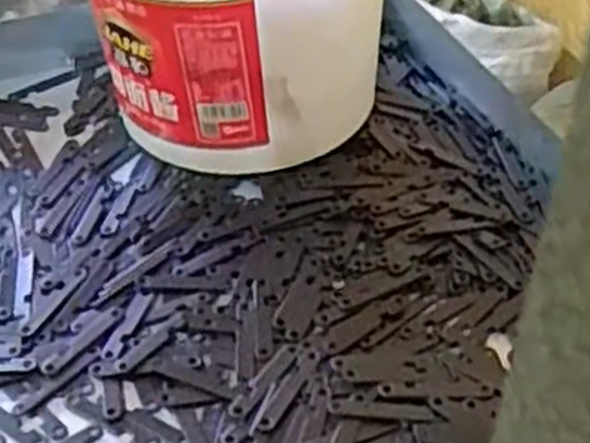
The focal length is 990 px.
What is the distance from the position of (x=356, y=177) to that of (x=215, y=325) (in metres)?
0.13

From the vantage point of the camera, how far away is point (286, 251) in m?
0.53

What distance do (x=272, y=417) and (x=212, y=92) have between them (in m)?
0.19

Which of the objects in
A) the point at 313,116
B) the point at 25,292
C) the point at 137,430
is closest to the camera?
the point at 137,430

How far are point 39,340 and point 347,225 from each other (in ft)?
0.57

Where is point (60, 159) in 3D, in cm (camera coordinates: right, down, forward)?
(-14.1, -3.7, 59.1)

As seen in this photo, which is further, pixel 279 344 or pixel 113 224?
pixel 113 224

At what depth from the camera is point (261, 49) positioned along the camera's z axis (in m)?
0.52

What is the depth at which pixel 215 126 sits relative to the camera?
55.5cm

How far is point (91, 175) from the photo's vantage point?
0.58 m

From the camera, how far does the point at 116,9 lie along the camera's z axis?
52.7 cm

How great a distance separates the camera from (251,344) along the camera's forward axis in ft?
1.57

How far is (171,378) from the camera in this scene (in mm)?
461

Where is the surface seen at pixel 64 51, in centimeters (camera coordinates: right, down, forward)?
(-15.9, -11.8, 67.6)

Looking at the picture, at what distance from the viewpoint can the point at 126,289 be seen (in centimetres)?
50.4

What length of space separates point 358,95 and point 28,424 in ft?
0.85

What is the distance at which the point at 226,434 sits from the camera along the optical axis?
439 millimetres

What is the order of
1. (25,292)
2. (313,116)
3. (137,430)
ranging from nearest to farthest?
1. (137,430)
2. (25,292)
3. (313,116)

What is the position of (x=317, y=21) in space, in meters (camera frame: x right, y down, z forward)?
(0.012, -0.105, 0.519)

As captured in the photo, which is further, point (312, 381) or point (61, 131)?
point (61, 131)

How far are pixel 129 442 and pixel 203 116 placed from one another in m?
0.19

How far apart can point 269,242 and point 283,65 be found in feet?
0.31

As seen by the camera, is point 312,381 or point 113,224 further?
point 113,224
